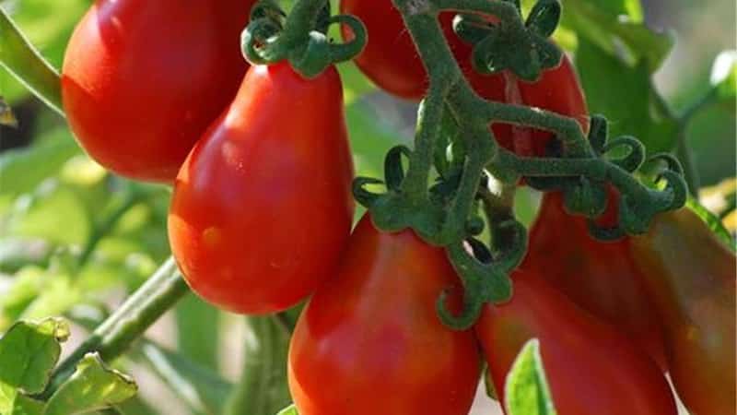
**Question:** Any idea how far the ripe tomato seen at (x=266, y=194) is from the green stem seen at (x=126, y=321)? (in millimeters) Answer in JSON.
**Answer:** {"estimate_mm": 103}

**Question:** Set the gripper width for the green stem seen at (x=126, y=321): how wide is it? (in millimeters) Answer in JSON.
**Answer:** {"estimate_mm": 8}

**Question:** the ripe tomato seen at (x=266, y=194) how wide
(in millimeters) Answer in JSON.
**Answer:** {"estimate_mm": 34}

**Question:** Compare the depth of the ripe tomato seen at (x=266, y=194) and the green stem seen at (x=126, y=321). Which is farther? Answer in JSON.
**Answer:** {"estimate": "green stem"}

